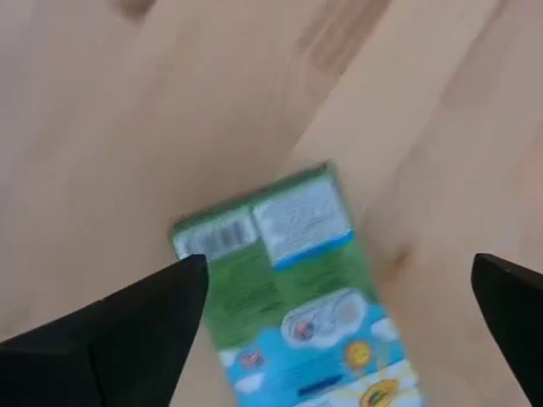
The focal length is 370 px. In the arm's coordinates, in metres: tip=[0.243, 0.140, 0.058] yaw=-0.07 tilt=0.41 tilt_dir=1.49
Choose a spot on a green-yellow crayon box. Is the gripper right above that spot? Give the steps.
Green-yellow crayon box: pixel (284, 282)
Spot straight below the gripper: (329, 256)
Offset right in the image ≈ -0.017 m
Offset up in the image ≈ -0.010 m
Image right, in the arm's axes = (cos(yaw), sin(yaw)) = (cos(-0.07), sin(-0.07)) = (0.998, -0.070)
Image up, in the arm's axes = (-sin(yaw), cos(yaw)) = (0.070, 0.998)
Move = offset right · image right + offset up · image up = -0.017 · (0.998, -0.070) + (-0.010) · (0.070, 0.998) = (-0.018, -0.009) m
Target = tip + move = (0.243, 0.140) + (-0.018, -0.009) = (0.225, 0.131) m
Length of the move = √((-0.018)² + (-0.009)²) = 0.02012 m
Lined up (within 0.02 m)? 0.02012 ≥ 0.02, so no
